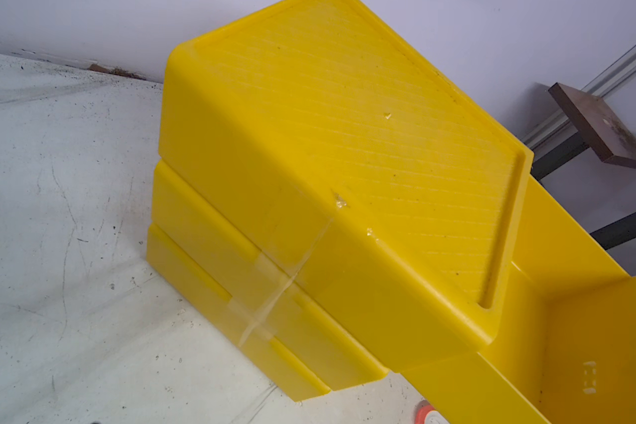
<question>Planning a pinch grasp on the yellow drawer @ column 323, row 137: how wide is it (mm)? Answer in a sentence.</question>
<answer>The breadth of the yellow drawer @ column 323, row 137 is about 200 mm.</answer>
